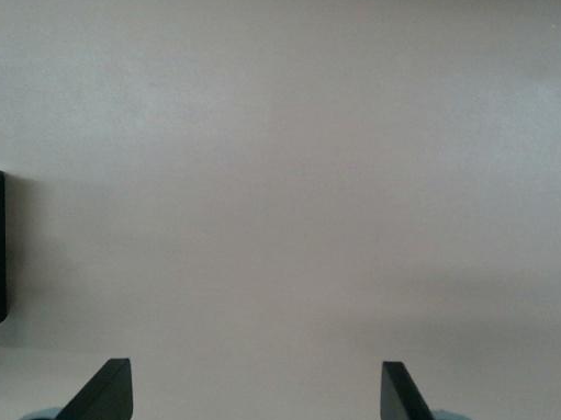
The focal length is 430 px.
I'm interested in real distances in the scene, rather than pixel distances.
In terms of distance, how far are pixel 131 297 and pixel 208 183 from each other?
0.655 ft

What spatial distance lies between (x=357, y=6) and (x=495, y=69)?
205 millimetres

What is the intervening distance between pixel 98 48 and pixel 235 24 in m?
0.190

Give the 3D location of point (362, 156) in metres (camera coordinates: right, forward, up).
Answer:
(0.113, 0.582, 0.073)

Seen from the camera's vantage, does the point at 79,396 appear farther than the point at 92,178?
No

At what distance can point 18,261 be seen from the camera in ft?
2.011

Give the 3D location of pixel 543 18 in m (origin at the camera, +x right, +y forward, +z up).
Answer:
(0.351, 0.557, 0.256)

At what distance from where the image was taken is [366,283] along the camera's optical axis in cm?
59.6

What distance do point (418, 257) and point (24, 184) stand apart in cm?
56.4

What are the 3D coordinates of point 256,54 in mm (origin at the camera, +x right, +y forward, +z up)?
(-32, 576, 210)

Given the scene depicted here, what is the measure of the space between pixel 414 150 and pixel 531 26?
0.224m

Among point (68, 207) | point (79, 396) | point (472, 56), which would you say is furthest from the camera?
point (68, 207)

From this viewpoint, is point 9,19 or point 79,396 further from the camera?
point 9,19

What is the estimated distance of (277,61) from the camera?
1.889 ft

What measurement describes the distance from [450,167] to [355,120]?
0.147 metres

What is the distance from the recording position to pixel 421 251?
1.934ft

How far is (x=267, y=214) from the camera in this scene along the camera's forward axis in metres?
0.594

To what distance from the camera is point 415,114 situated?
0.574 metres

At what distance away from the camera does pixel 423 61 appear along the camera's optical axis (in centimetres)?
56.8

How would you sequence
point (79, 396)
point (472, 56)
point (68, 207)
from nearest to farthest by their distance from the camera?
point (79, 396)
point (472, 56)
point (68, 207)

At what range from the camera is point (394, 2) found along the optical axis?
0.563m

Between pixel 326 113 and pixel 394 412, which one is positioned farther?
pixel 326 113

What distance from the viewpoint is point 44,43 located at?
0.586 meters
